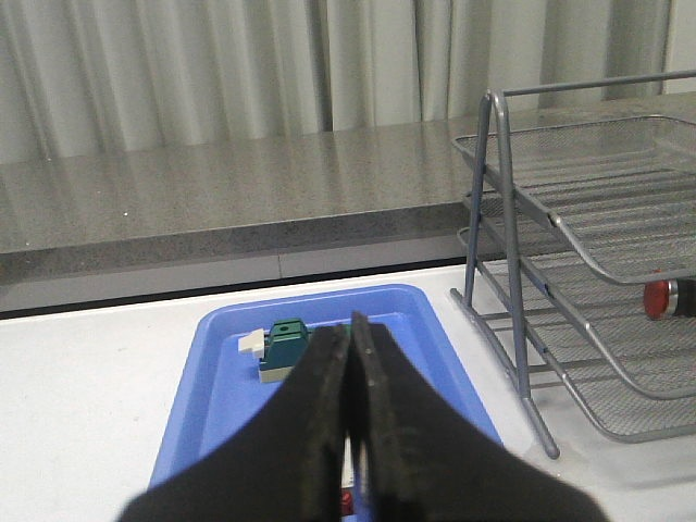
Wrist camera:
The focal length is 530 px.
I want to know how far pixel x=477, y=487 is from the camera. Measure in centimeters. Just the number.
6.4

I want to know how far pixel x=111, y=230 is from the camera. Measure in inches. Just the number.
28.7

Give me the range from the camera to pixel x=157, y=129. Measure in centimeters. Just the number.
120.3

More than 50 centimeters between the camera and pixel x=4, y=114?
yes

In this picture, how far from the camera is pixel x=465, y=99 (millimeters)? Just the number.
1204

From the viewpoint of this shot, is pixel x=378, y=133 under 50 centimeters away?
no

